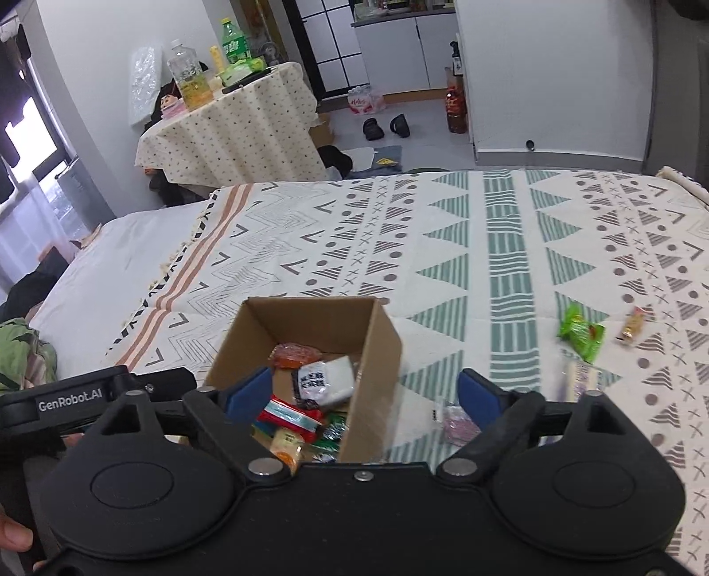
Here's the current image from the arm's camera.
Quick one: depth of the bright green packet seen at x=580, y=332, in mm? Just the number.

289

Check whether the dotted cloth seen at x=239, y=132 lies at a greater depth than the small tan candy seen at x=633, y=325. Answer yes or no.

yes

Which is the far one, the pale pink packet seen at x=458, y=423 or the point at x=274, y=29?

point at x=274, y=29

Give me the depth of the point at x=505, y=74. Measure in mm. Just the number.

1113

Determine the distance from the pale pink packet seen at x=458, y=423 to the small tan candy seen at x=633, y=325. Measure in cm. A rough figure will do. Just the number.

23

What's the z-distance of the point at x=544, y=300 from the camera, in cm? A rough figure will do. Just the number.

35

